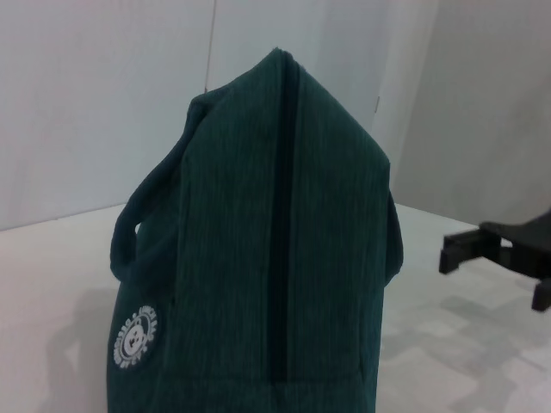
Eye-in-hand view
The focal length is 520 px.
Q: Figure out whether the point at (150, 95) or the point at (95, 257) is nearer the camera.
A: The point at (95, 257) is closer.
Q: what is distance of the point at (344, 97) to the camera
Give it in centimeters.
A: Roughly 107.4 cm.
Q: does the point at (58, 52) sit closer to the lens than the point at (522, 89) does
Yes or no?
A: Yes.
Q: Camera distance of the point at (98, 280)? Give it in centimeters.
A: Looks like 43.3 cm.
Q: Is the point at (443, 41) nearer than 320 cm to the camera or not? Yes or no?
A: Yes.
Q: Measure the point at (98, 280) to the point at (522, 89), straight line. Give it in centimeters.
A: Approximately 129.4 cm.
